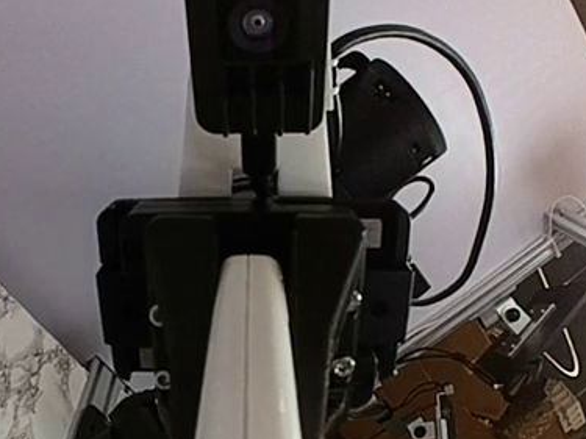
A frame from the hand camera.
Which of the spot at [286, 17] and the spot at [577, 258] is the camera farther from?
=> spot at [577, 258]
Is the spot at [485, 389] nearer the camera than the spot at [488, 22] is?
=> Nope
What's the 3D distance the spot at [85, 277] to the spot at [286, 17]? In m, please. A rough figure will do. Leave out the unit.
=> 0.67
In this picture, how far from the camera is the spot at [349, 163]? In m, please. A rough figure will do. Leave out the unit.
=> 0.23
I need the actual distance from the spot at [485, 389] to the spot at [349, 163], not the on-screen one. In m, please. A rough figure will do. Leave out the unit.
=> 2.59
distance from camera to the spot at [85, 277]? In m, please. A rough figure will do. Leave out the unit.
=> 0.71
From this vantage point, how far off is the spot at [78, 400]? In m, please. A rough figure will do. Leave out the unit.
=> 0.65
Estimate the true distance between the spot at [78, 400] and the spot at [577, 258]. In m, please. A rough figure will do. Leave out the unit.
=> 0.78
